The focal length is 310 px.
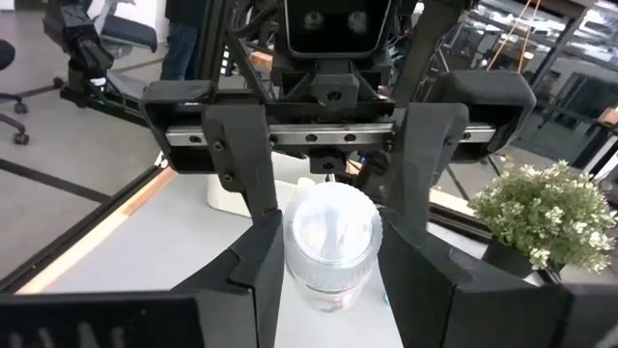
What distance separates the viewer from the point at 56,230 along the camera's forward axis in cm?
134.0

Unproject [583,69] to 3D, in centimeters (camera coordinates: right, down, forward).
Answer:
(345.4, -127.0, 387.7)

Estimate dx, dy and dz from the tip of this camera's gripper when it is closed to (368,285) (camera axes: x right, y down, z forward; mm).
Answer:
(75, 139, 325)

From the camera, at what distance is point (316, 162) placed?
0.578 feet

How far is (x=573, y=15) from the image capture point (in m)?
3.71

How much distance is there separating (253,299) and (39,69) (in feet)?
10.64

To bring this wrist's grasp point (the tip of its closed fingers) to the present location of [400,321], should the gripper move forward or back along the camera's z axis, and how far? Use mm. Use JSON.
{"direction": "back", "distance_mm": 24}

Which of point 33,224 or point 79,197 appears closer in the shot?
point 33,224

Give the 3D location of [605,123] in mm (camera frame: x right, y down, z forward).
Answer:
(3068, -490, 3191)

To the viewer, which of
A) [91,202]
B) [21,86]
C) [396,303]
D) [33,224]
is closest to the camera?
[396,303]

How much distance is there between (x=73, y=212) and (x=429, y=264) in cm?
178.3

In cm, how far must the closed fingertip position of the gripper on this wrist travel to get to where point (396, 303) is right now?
3.2

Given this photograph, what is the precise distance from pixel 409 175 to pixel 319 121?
0.187 ft

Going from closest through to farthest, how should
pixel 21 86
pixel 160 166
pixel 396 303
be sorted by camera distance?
pixel 396 303 < pixel 160 166 < pixel 21 86

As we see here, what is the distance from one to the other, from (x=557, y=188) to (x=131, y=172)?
1924 mm

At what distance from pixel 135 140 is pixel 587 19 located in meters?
5.00

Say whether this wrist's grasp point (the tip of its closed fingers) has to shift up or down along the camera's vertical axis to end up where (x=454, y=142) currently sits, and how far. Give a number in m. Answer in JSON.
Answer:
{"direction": "up", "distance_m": 0.032}

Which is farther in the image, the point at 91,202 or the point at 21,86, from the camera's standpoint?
the point at 21,86

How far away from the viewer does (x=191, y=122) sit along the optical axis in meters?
0.16

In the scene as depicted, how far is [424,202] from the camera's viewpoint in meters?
0.12

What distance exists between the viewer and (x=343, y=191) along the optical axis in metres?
0.09

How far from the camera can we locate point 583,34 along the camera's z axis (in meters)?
3.76

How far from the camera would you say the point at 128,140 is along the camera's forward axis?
2.05m

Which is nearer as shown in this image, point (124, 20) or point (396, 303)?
point (396, 303)

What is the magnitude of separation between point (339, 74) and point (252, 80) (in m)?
0.42

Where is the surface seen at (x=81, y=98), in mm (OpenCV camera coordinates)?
(-433, -141, 600)

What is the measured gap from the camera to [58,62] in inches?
103.48
